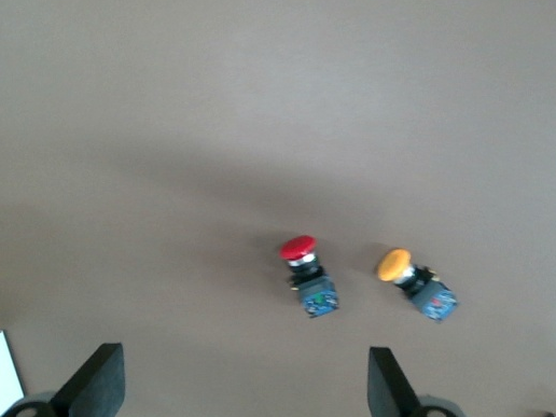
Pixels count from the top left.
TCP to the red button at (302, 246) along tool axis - 0.253 m.
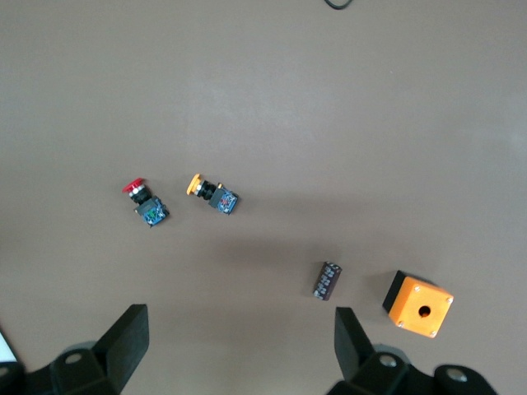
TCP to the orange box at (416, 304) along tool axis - 0.333 m.
